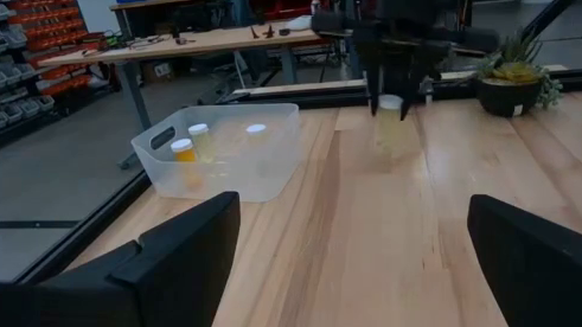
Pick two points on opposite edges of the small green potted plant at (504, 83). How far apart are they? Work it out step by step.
True span ~ 10.5 cm
Endpoints: (478, 96), (540, 66)
Span in the image = sqrt((540 - 478)**2 + (96 - 66)**2) = 69 px
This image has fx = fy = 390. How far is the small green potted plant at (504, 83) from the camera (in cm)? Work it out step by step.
Distance = focal length * true span / span in the image = 390 * 10.5 / 69 = 59.3 cm
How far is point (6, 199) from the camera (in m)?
2.50
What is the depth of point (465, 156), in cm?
51.3
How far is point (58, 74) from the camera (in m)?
4.04
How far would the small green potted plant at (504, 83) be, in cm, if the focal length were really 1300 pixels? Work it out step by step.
Distance = focal length * true span / span in the image = 1300 * 10.5 / 69 = 197.8 cm
